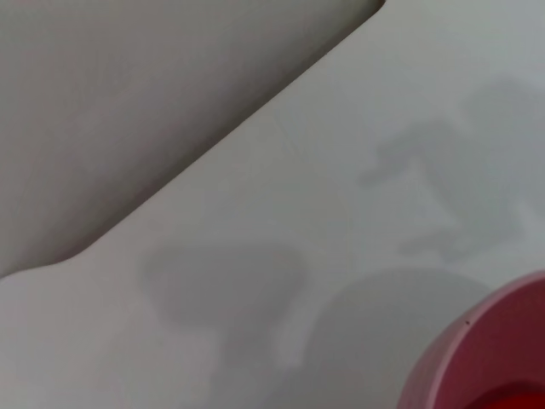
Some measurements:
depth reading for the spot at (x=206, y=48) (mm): 349
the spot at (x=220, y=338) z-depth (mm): 314
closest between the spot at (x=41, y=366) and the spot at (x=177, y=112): spot at (x=41, y=366)
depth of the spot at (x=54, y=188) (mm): 335
